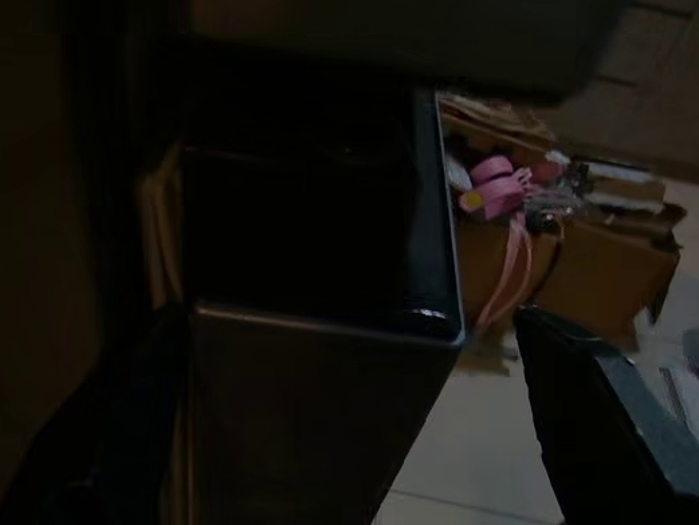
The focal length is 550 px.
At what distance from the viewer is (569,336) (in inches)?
3.54

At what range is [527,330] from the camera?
0.103 meters

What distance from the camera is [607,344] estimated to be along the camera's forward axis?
3.41 inches

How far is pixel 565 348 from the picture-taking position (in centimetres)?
8.9

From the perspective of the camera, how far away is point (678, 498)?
65 millimetres

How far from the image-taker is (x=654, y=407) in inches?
2.93
